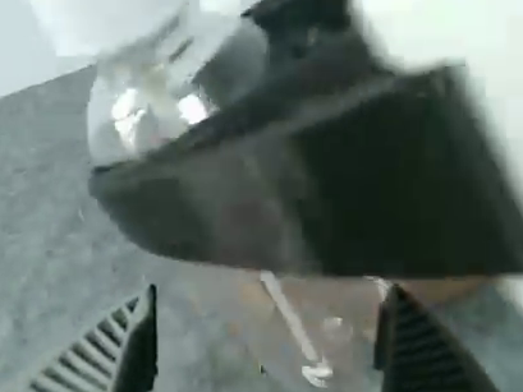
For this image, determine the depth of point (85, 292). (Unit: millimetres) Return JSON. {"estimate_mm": 268}
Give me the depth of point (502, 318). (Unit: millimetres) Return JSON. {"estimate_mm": 245}
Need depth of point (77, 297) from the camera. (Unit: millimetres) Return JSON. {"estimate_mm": 267}
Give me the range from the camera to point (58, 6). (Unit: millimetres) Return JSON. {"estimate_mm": 79}
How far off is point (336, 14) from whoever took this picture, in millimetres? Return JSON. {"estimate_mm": 105}
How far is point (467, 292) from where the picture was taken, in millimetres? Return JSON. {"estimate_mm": 252}
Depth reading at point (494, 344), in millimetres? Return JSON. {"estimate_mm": 237}
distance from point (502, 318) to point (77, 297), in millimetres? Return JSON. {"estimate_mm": 187}
